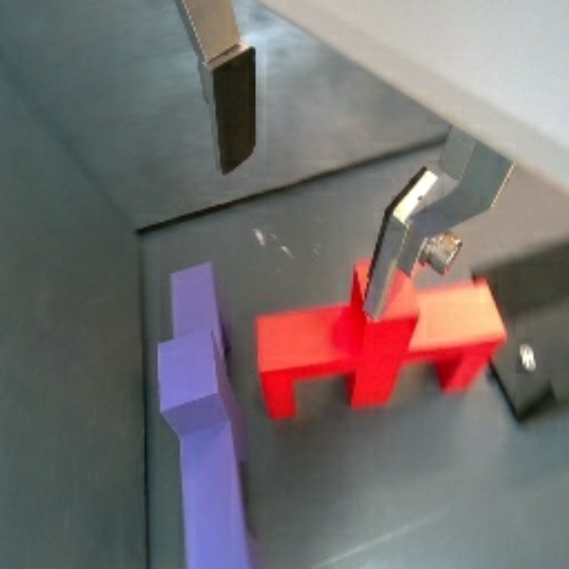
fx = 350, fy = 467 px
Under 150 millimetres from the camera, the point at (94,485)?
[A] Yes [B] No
B

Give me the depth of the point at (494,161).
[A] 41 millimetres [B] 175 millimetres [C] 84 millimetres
C

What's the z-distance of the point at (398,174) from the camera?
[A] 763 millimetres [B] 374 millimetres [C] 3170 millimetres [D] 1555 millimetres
B

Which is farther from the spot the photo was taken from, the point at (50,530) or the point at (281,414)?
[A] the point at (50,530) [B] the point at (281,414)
B

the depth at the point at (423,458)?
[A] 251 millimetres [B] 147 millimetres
A

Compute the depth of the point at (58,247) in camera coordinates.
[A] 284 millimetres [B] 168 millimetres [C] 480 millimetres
A

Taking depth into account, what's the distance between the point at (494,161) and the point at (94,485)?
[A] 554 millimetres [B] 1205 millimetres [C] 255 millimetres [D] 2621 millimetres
C

